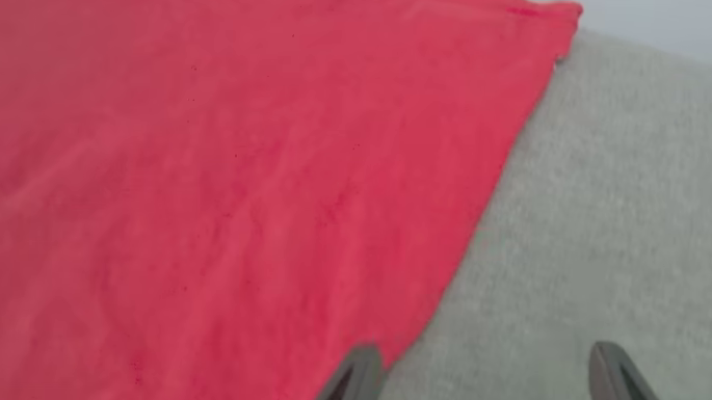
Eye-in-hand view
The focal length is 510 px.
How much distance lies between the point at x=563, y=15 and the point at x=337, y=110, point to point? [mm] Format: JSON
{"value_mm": 147}

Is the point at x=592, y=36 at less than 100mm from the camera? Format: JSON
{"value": false}

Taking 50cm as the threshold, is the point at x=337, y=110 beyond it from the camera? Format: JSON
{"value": false}

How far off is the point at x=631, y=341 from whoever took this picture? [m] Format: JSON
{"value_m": 0.190}

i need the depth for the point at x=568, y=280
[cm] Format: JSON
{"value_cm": 20.9}

